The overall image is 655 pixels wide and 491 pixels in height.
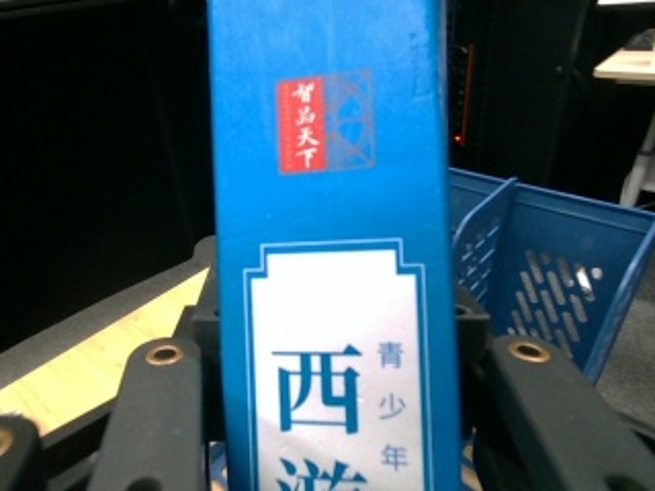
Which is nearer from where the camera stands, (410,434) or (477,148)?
(410,434)

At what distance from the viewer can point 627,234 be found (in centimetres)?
28.8

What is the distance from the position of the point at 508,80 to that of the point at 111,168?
1.34 meters

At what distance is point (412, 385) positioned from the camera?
65mm

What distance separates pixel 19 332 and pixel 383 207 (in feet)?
5.31

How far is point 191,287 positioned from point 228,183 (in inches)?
25.05

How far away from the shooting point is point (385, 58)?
6.3 centimetres

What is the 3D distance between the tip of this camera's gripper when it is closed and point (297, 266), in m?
0.05

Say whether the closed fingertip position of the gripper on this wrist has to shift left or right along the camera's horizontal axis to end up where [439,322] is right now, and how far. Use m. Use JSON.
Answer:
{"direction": "right", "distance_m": 0.018}

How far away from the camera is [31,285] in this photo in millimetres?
1284

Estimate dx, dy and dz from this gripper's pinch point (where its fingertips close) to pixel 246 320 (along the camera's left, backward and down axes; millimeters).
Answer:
(10, 45, 5)

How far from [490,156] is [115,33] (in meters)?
1.33

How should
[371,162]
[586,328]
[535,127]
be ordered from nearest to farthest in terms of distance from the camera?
1. [371,162]
2. [586,328]
3. [535,127]

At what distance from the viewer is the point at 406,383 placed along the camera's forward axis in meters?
0.07

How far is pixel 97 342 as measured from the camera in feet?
1.89

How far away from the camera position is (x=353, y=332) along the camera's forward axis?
2.61 inches

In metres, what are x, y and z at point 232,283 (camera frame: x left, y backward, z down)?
(0.015, -0.068, 0.006)

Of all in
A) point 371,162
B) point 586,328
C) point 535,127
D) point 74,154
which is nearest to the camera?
point 371,162

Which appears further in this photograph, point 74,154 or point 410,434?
point 74,154

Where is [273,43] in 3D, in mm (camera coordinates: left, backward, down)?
(8, -66, -30)

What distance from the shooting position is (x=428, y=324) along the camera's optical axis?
0.213 ft

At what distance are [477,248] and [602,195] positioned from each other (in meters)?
1.90

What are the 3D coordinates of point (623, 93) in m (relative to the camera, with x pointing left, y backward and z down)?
(-1.035, -1.669, -0.538)

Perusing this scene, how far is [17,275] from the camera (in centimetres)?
123.8

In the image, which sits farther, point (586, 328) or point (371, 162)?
point (586, 328)

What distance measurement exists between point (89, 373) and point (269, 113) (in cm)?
57.7

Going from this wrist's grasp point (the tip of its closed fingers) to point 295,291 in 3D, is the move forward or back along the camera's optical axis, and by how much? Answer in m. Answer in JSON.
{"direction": "back", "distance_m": 0.046}
